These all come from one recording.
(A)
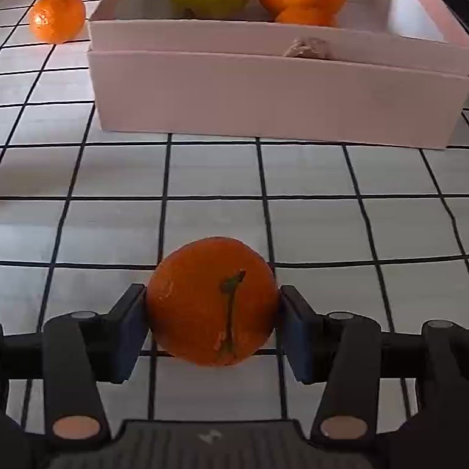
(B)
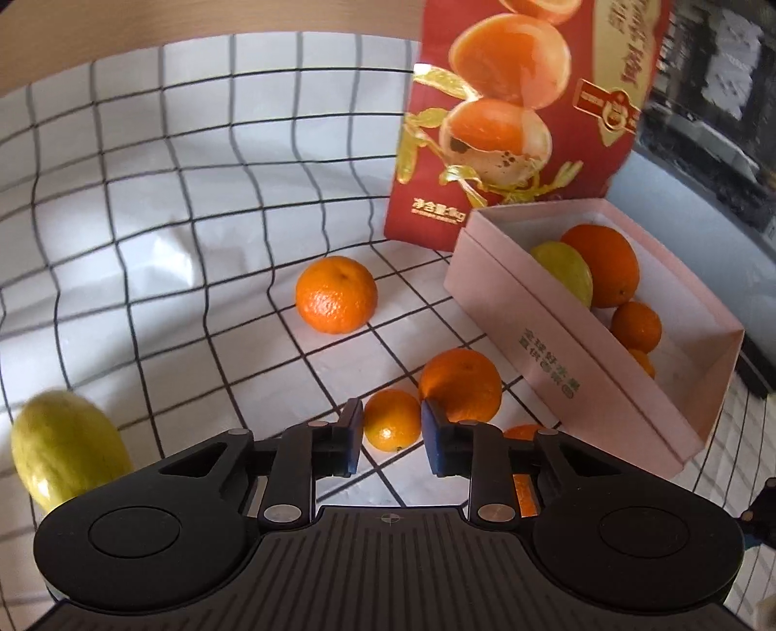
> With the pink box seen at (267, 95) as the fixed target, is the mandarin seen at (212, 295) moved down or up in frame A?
Up
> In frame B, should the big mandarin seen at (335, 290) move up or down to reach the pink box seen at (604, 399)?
Down
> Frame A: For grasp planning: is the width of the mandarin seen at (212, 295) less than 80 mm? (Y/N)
Y
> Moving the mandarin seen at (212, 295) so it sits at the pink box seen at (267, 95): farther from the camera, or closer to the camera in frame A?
Farther
